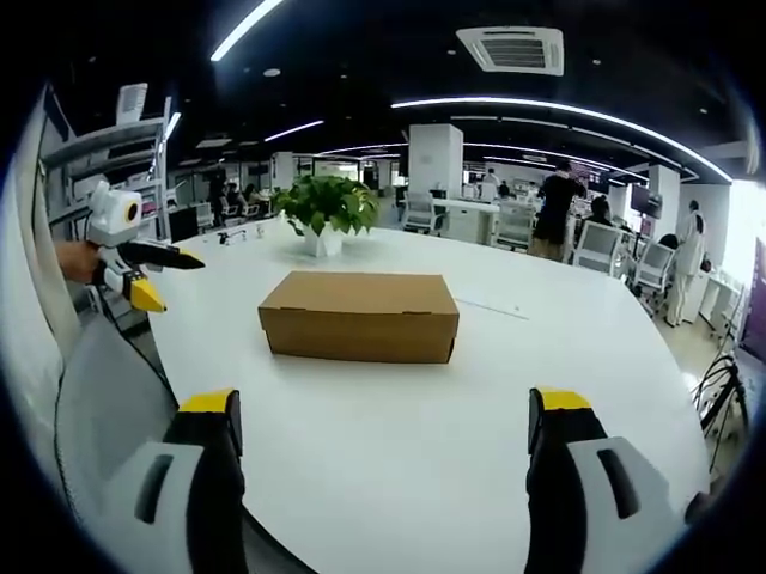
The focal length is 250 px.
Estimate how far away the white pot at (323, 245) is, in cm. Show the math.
Real size ≈ 13.3 cm
Edge pixels: (305, 241), (341, 238)
Size in pixels = √((341 - 305)² + (241 - 238)²) = 36 px
Depth = focal length · real size / size in pixels = 250 · 13.3 / 36 = 92.4 cm
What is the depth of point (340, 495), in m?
0.178
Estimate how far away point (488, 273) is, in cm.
75.4
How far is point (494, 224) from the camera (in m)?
3.168
